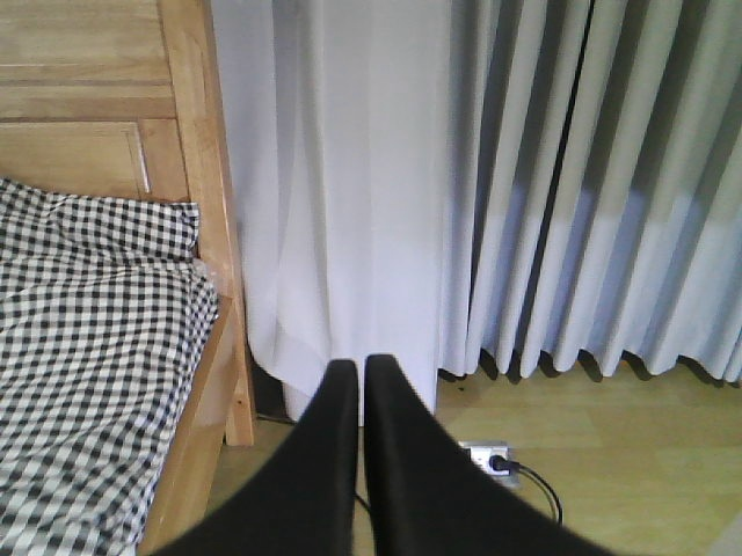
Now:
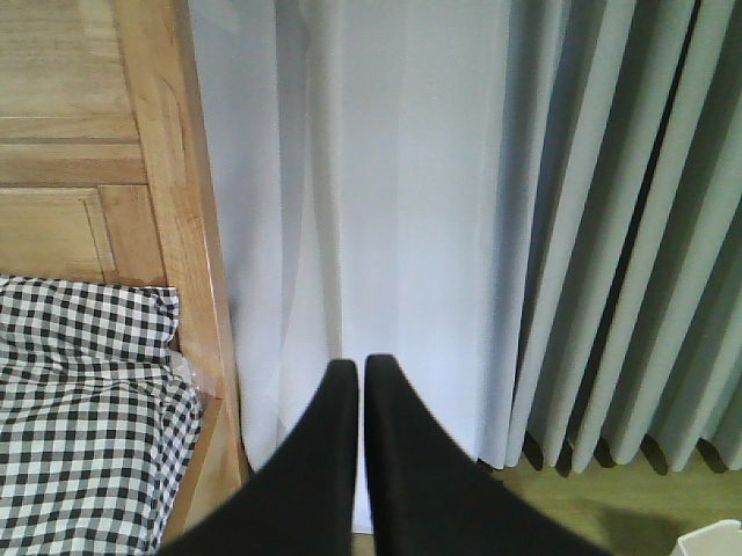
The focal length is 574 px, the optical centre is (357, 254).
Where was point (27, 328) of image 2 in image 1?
[83, 230]
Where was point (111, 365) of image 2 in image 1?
[149, 259]
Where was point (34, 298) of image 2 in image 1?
[87, 208]
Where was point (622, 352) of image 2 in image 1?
[555, 269]
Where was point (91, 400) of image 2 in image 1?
[140, 275]
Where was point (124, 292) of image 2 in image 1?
[157, 206]
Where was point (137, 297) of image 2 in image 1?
[166, 210]
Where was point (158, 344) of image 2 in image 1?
[183, 247]
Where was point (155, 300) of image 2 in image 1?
[181, 213]
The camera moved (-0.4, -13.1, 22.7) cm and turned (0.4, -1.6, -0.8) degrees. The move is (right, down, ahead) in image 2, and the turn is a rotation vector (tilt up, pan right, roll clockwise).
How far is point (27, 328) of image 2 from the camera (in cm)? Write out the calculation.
Match in image 1: (83, 230)
Lens distortion: small
Corrected for the turn = (83, 230) rotated by (-0.4, 1.6, 0.8) degrees = (103, 231)
Parallax in y = 231 - 328 = -97 px
Pixels from centre = 231 - 254 = -23 px
Depth = (focal length × move down - pixels from centre × move ahead) / parallax = (574 × (-13.1) - (-23) × 22.7) / (-97) = (-7519.4 - (-522.1)) / (-97) = -6997.3 / (-97) = 72.1 cm
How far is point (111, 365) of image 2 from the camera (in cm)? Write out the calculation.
Match in image 1: (149, 259)
Lens distortion: small
Corrected for the turn = (149, 259) rotated by (-0.4, 1.6, 0.8) degrees = (167, 260)
Parallax in y = 260 - 365 = -105 px
Pixels from centre = 260 - 254 = 6 px
Depth = (focal length × move down - pixels from centre × move ahead) / parallax = (574 × (-13.1) - 6 × 22.7) / (-105) = (-7519.4 - 136.2) / (-105) = -7655.6 / (-105) = 72.9 cm
